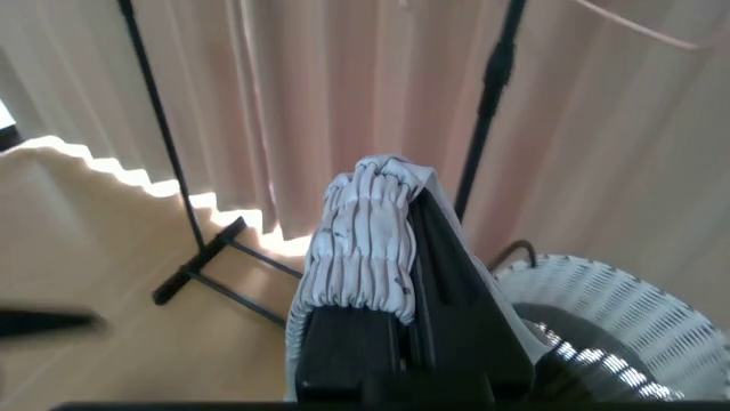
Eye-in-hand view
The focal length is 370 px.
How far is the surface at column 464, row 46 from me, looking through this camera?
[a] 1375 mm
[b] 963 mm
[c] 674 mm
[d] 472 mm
c
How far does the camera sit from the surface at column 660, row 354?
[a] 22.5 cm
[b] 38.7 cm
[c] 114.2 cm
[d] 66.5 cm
d
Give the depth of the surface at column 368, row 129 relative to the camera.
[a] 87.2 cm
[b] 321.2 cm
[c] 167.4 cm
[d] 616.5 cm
a
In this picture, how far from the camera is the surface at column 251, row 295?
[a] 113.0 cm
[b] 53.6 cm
a
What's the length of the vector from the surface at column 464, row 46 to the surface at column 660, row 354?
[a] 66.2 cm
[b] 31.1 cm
a
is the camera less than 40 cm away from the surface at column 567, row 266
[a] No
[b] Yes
a
